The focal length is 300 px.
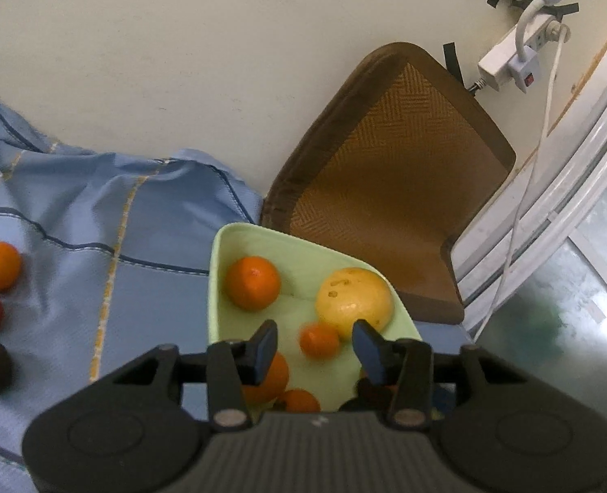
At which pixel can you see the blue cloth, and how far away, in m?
(88, 221), 0.200 m

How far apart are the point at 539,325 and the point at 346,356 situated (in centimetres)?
41.6

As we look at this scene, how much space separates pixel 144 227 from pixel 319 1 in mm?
259

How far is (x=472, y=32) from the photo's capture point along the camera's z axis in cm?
25.4

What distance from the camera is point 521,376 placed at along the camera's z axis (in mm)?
63

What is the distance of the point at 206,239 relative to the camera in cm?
27.5

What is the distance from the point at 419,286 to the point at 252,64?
1.171ft

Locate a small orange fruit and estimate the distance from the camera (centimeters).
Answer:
[319,339], 21.8 centimeters

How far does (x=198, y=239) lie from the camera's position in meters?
0.27

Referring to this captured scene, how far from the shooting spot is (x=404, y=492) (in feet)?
0.12

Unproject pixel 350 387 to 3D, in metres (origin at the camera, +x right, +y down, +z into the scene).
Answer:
(0.036, 0.111, 0.219)

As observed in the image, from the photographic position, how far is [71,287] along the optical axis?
157 mm

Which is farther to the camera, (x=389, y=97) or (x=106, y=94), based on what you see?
(x=389, y=97)

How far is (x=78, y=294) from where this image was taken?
0.16 m

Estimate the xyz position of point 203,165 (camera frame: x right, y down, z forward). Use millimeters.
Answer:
(-103, -84, 292)

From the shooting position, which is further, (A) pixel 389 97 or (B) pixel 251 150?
(B) pixel 251 150

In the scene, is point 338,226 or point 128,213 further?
point 338,226

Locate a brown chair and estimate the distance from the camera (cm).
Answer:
(398,180), 36.3 cm

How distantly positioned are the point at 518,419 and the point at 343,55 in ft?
1.02

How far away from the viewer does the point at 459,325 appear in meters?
0.42

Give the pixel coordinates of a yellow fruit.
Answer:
(354, 303)

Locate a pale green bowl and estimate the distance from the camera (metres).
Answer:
(231,237), 0.219 metres
